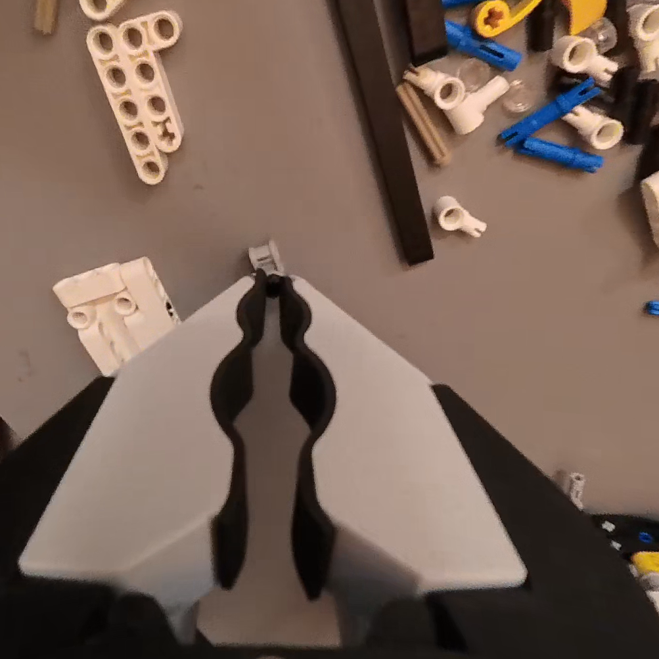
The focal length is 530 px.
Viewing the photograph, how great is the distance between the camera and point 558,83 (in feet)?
0.478

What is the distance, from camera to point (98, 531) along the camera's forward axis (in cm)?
6.6

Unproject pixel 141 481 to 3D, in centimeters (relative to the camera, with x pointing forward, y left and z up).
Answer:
(7.3, 2.7, -2.2)

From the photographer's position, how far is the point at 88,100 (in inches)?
5.35

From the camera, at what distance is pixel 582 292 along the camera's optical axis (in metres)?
0.187

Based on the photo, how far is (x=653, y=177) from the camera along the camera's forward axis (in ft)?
0.512

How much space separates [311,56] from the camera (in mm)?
137

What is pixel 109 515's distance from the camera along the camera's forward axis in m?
0.068

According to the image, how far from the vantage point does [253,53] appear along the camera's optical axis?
5.32 inches

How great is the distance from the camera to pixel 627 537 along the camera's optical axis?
24.1 cm
